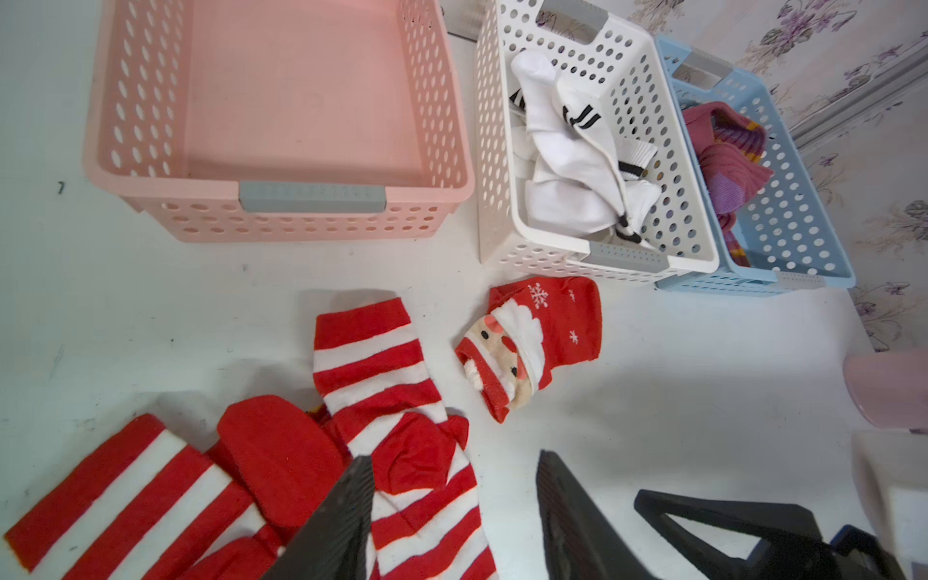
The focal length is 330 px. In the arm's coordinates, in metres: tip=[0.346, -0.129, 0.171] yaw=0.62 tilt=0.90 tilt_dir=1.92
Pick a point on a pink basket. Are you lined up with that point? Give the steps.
Pink basket: at (288, 95)
Going straight down, the gripper lands at: (396, 448)
Gap right in the image ≈ -0.114 m
Gap up in the image ≈ 0.276 m
Image right, in the arm's axes = (cos(yaw), sin(yaw)) = (cos(0.62), sin(0.62)) = (0.814, 0.581)
Image up, in the arm's axes = (-sin(yaw), cos(yaw)) = (-0.581, 0.814)
Move = gap right × image right + gap up × image up = -0.114 × (0.814, 0.581) + 0.276 × (-0.581, 0.814) = (-0.253, 0.158) m
Target = tip + move = (0.346, -0.129) + (-0.253, 0.158) = (0.093, 0.029) m
Length of the move = √((-0.253)² + 0.158²) = 0.298 m
Lined up (within 0.02 m)? 0.298 ≥ 0.02, so no
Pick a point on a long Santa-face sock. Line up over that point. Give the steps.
Long Santa-face sock: at (382, 397)
Going straight down, the gripper lands at: (396, 448)
Gap right in the image ≈ -0.011 m
Gap up in the image ≈ 0.030 m
Image right, in the arm's axes = (cos(yaw), sin(yaw)) = (cos(0.62), sin(0.62)) = (0.814, 0.581)
Image up, in the arm's axes = (-sin(yaw), cos(yaw)) = (-0.581, 0.814)
Move = gap right × image right + gap up × image up = -0.011 × (0.814, 0.581) + 0.030 × (-0.581, 0.814) = (-0.026, 0.018) m
Target = tip + move = (0.346, -0.129) + (-0.026, 0.018) = (0.320, -0.111) m
Length of the move = √((-0.026)² + 0.018²) = 0.032 m
Lined up before moving (within 0.02 m)? 0.032 ≥ 0.02, so no
